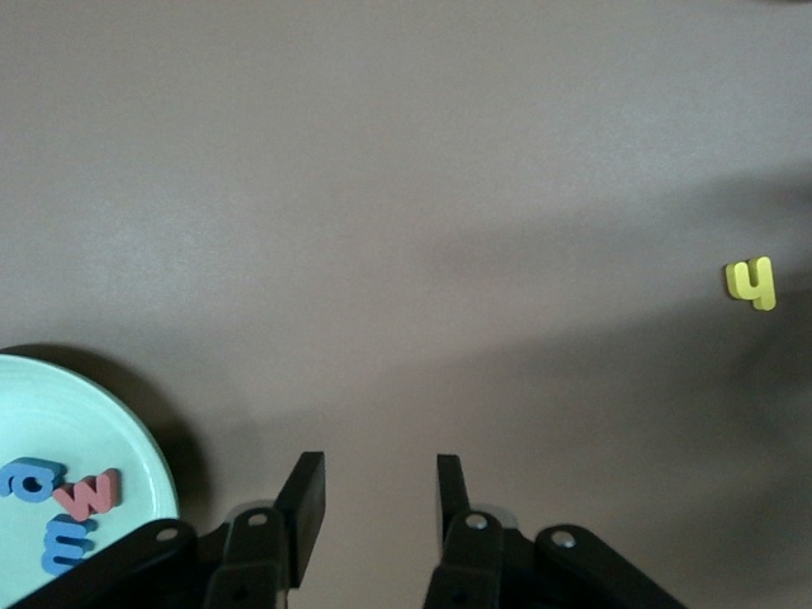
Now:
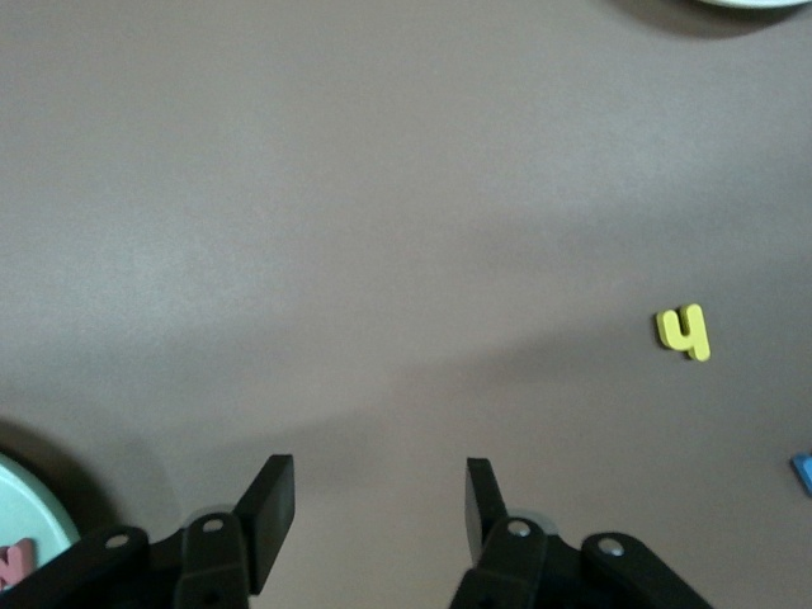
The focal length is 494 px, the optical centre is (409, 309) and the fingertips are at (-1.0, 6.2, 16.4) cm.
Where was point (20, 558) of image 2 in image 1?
[108, 486]
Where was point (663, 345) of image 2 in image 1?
[731, 296]
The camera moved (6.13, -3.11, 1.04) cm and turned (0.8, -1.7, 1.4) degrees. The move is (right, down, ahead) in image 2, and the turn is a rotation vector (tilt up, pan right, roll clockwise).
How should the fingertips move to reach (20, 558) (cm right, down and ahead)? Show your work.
Same point in image 1: (108, 486)
Lens distortion: small
Corrected for the turn = (108, 486) rotated by (-0.8, 1.7, -1.4) degrees = (131, 498)
Disparity in x = 131 - 20 = 111 px
Pixels from centre = 131 - 409 = -278 px
Depth = (focal length · move right - pixels from centre · move ahead) / disparity = (494 · 6.13 - (-278) · 1.04) / 111 = (3028.22 - (-289.12)) / 111 = 3317.34 / 111 = 29.9 cm
Right of the camera ≈ -23.8 cm
Down from the camera ≈ 15.2 cm
Offset = (right, down, depth) - fingertips = (-23.8, 15.2, 29.9) - (-1.0, 6.2, 16.4) = (-22.8, 9.0, 13.5) cm
Between the fingers? no
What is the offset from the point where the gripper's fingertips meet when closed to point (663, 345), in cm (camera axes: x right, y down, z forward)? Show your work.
Same point in image 1: (731, 296)
Lens distortion: small
Corrected for the turn = (731, 296) rotated by (-0.8, 1.7, -1.4) degrees = (752, 295)
Disparity in x = 752 - 663 = 89 px
Pixels from centre = 752 - 409 = 343 px
Depth = (focal length · move right - pixels from centre · move ahead) / disparity = (494 · 6.13 - 343 · 1.04) / 89 = (3028.22 - 356.72) / 89 = 2671.5 / 89 = 30.0 cm
Right of the camera = (x - centre x) · depth / focal length = (663 - 409) · 30.0 / 494 = 15.4 cm
Down from the camera = (y - centre y) · depth / focal length = (345 - 309) · 30.0 / 494 = 2.2 cm
Offset = (right, down, depth) - fingertips = (15.4, 2.2, 30.0) - (-1.0, 6.2, 16.4) = (16.4, -4.0, 13.6) cm
Between the fingers? no
